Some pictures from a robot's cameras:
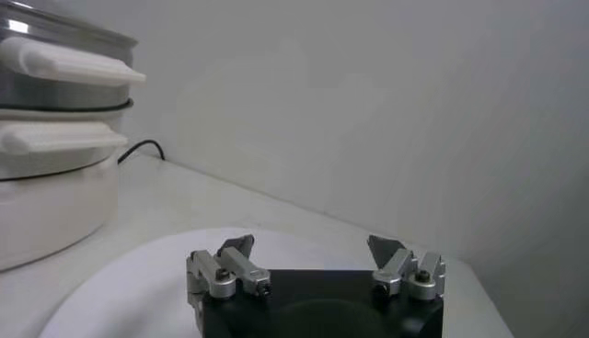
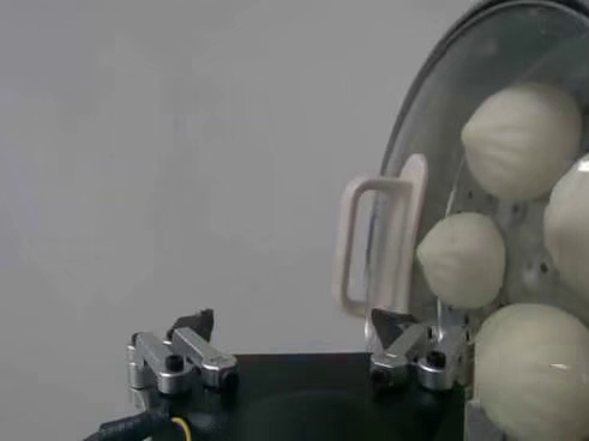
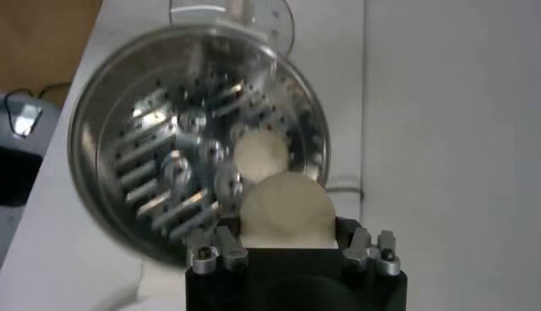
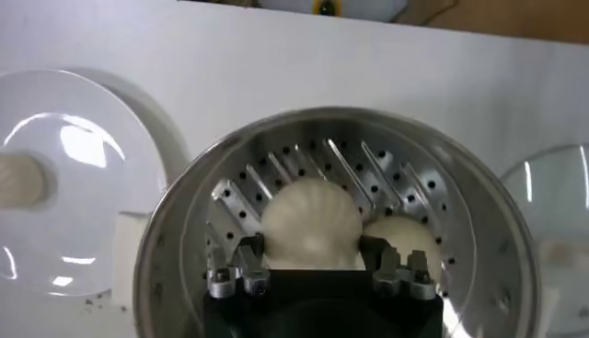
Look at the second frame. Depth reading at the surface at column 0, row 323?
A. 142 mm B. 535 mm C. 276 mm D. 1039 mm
B. 535 mm
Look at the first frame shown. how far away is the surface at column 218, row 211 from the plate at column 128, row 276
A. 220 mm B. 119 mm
A. 220 mm
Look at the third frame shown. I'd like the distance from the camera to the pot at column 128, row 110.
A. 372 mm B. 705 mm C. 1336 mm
A. 372 mm
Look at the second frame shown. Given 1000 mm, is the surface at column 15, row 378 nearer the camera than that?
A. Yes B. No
A. Yes
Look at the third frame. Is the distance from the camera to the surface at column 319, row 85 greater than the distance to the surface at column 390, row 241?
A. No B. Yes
B. Yes
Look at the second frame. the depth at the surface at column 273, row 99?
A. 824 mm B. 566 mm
B. 566 mm
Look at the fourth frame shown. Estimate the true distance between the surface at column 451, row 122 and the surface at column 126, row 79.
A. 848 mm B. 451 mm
B. 451 mm
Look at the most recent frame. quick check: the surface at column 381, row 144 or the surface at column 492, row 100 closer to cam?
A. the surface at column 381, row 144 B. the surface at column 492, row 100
A. the surface at column 381, row 144
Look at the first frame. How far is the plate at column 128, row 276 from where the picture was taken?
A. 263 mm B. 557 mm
A. 263 mm
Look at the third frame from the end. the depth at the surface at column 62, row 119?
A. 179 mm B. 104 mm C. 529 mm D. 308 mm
C. 529 mm
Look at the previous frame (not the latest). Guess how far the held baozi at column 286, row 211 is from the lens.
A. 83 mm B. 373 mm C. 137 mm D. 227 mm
D. 227 mm
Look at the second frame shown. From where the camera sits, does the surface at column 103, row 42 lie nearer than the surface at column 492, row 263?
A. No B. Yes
A. No
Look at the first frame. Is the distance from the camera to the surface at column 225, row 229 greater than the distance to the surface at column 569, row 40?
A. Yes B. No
B. No
